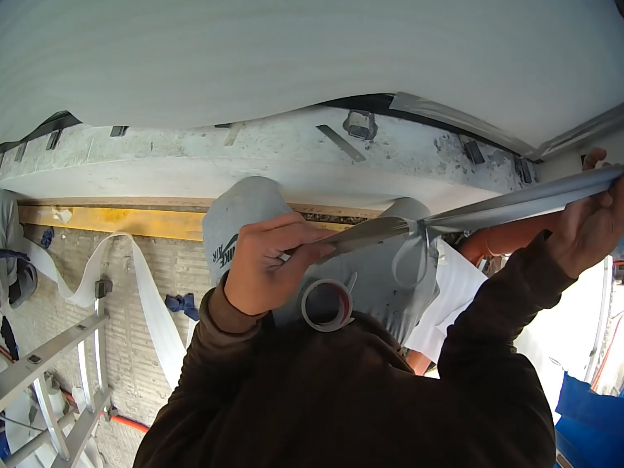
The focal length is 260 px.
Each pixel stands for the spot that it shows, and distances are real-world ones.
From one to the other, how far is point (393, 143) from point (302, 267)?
32.3 cm

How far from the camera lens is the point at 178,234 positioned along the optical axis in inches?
28.79

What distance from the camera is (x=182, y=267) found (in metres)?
0.730

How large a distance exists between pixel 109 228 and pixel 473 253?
133.7cm

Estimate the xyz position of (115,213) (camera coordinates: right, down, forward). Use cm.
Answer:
(-70.5, -7.6, 71.1)

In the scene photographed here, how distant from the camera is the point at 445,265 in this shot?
729mm

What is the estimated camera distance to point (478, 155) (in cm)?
43.4

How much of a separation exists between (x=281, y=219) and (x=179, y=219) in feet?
2.042

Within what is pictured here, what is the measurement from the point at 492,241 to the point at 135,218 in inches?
47.84

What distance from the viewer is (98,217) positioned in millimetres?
715

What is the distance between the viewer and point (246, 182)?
482mm

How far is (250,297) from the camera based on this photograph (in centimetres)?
23.3

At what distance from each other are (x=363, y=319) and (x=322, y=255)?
26.1 cm

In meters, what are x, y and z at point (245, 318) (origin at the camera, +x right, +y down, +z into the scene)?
(-0.069, 0.088, 0.248)

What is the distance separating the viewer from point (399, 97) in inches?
14.20

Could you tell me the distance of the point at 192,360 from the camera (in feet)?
0.901

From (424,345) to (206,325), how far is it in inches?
32.02

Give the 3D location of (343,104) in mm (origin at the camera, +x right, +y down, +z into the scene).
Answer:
(59, -240, 424)
